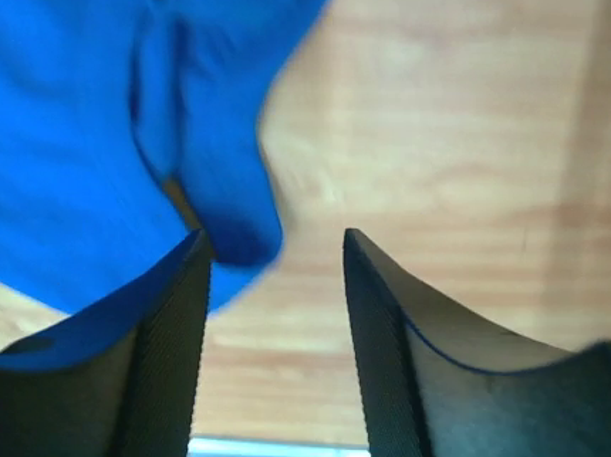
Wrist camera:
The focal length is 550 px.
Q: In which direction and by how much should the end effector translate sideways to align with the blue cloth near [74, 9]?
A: 9.2 centimetres to the left, more or less.
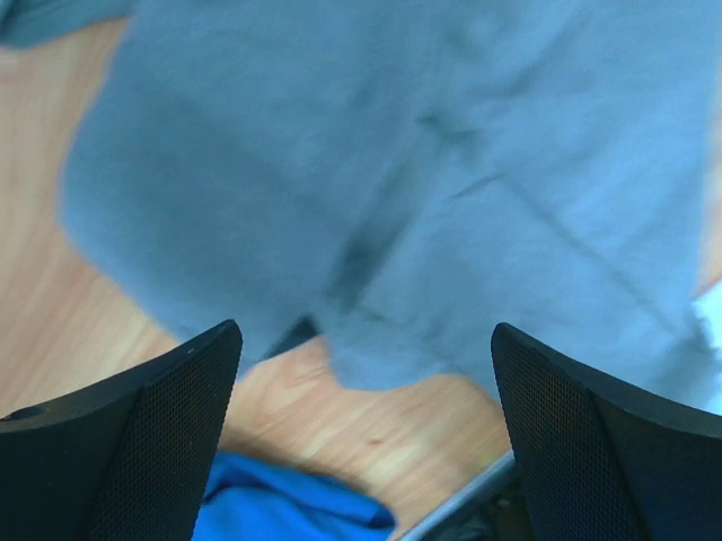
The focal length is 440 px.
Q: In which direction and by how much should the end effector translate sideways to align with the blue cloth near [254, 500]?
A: 7.2 centimetres to the left, more or less.
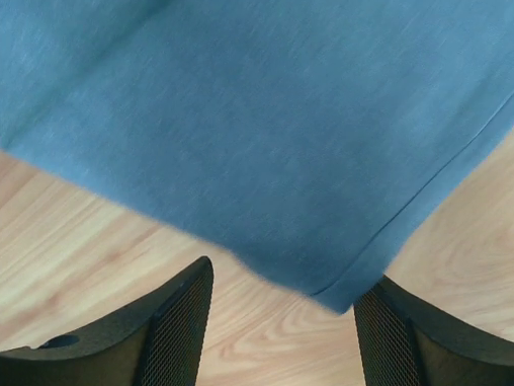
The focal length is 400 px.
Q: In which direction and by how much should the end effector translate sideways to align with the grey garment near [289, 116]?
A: 0.3 centimetres to the right, more or less.
